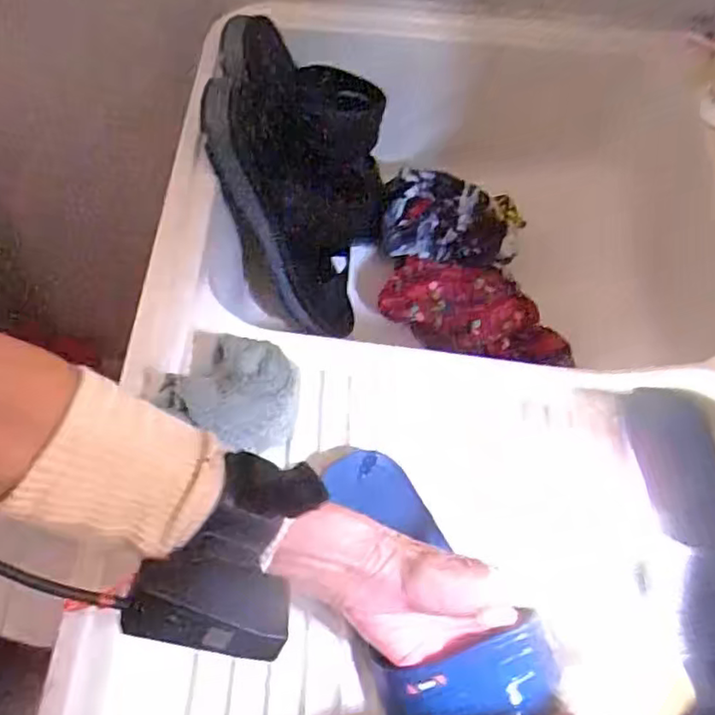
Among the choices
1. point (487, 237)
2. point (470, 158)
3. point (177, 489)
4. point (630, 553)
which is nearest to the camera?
point (177, 489)

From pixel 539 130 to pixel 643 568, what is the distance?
1.799 ft

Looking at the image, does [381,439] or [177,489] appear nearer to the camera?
[177,489]

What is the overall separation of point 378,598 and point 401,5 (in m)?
0.60

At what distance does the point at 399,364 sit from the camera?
0.52m

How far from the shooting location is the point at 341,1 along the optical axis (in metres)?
0.67

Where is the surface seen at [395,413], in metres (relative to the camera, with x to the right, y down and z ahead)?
(0.031, 0.046, 0.515)

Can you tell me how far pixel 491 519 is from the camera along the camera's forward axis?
509mm

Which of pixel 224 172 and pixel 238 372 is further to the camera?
pixel 224 172

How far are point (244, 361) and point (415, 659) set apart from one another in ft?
0.71

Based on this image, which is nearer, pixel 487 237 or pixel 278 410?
pixel 278 410

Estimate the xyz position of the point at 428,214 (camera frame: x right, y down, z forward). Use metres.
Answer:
(0.079, -0.159, 0.706)

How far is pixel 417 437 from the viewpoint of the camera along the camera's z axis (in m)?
0.52

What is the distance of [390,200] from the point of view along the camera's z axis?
2.381 feet

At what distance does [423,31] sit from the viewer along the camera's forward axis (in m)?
0.70

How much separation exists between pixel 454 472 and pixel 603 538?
0.12 meters

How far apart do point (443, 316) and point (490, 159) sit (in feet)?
0.87

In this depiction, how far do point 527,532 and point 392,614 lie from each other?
0.19m

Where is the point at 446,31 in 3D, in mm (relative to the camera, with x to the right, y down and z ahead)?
(98, -361, 702)

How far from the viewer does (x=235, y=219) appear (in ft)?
2.02

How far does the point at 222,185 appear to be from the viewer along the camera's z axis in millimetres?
589

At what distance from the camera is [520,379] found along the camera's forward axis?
544 millimetres

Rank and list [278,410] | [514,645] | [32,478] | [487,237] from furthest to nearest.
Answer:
[487,237] → [278,410] → [514,645] → [32,478]
